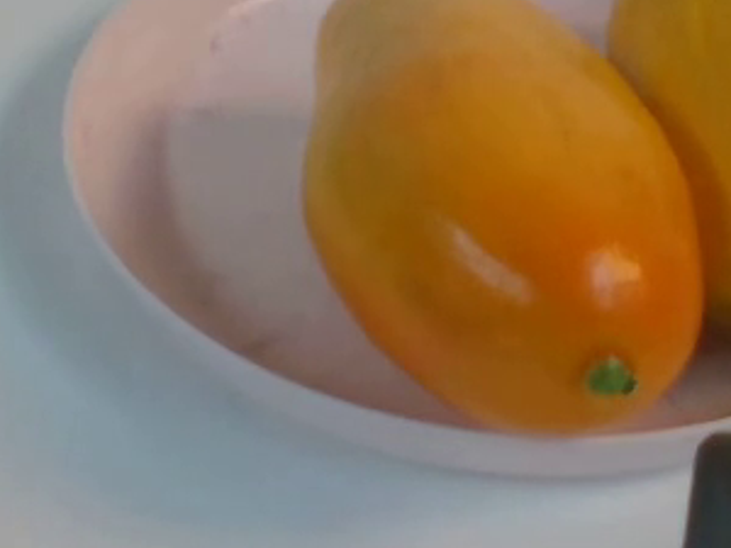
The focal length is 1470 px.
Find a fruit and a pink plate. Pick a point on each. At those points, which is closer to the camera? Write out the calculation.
Fruit: pixel (500, 208), depth ≈ 23.1 cm
Pink plate: pixel (191, 91), depth ≈ 34.5 cm
Comparison: 23.1 < 34.5
Closer: fruit
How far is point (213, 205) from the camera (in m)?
0.318
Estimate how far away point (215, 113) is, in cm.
34.1
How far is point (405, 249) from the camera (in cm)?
23.8
